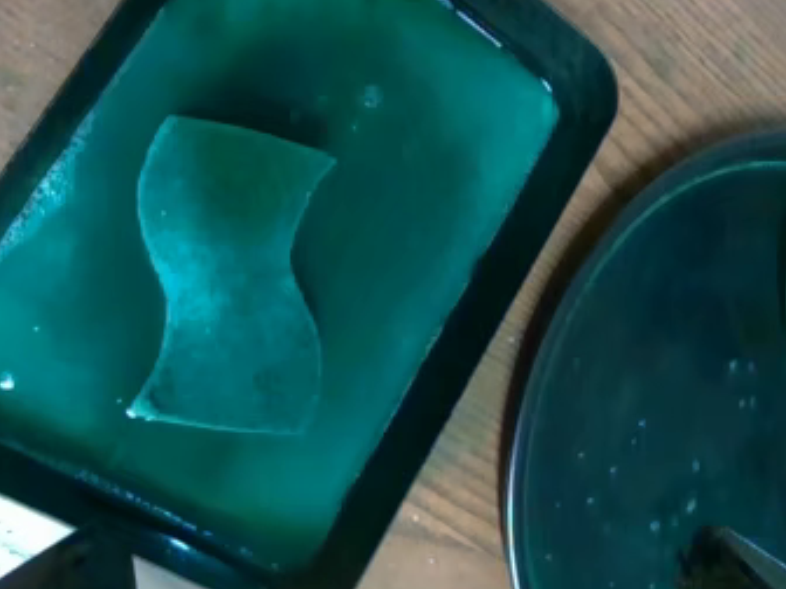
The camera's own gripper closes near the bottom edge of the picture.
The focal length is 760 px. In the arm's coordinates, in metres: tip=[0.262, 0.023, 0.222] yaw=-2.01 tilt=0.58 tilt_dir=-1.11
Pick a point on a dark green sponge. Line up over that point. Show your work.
Dark green sponge: at (228, 183)
Spot straight below the gripper: (196, 374)
Error right in the picture ≈ 0.011 m
Error up in the picture ≈ 0.073 m
Picture right, in the arm's axes = (cos(yaw), sin(yaw)) = (cos(-2.01), sin(-2.01)) = (-0.425, -0.905)
Picture up, in the arm's axes = (-sin(yaw), cos(yaw)) = (0.905, -0.425)
Move = error right × picture right + error up × picture up = 0.011 × (-0.425, -0.905) + 0.073 × (0.905, -0.425) = (0.061, -0.041) m
Target = tip + move = (0.262, 0.023) + (0.061, -0.041) = (0.323, -0.018) m
Length of the move = √(0.061² + (-0.041)²) = 0.073 m
Already lined up (within 0.02 m)? 0.073 ≥ 0.02, so no
